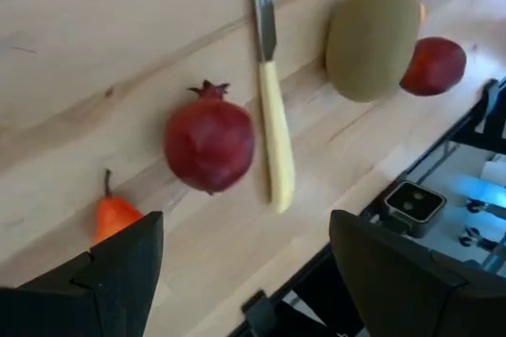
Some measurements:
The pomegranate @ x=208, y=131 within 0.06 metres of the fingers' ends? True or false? True
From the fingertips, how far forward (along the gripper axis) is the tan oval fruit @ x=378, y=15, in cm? 10.5 centimetres
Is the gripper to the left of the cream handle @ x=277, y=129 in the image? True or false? True
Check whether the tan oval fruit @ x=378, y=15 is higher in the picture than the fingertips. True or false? True
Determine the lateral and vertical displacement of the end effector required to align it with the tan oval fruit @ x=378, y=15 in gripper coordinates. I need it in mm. 85 millimetres to the right, 77 millimetres up
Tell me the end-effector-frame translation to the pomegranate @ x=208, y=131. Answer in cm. 1.4 centimetres to the left, 2.3 centimetres up, 4.0 centimetres forward
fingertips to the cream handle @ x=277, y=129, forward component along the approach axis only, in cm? 10.1 centimetres
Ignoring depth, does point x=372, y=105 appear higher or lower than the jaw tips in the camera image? Higher
